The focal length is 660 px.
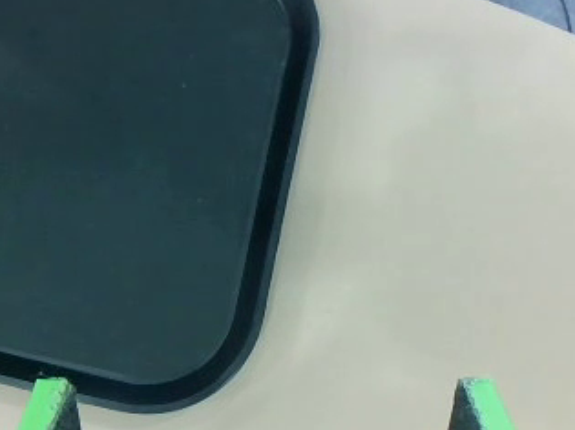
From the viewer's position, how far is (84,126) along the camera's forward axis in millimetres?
344

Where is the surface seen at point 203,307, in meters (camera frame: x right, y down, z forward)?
(-0.044, 0.048, 0.338)

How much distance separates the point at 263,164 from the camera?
0.35 metres

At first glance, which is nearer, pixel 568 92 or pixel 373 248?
pixel 373 248

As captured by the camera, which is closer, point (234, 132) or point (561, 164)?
point (234, 132)

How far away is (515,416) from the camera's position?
357mm

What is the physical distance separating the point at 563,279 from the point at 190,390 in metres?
0.23

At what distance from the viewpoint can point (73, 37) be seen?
1.150 feet

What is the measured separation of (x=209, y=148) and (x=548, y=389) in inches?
9.54

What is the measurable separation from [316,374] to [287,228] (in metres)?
0.08

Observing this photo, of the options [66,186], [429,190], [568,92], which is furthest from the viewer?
[568,92]

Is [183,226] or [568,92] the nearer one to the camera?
[183,226]

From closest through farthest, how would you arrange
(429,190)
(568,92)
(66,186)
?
(66,186), (429,190), (568,92)

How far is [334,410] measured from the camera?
1.126ft

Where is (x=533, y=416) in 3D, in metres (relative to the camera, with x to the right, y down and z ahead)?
(0.146, 0.118, 0.359)

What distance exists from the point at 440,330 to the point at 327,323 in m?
0.07

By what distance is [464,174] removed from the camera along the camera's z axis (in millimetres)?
376

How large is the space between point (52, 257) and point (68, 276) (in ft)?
0.04

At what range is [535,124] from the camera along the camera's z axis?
38.9 centimetres

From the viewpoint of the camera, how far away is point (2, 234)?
32.8 centimetres

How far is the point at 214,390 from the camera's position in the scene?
32.1 centimetres

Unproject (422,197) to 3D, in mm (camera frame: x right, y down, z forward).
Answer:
(77, -10, 370)

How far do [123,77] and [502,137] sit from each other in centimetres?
22.5
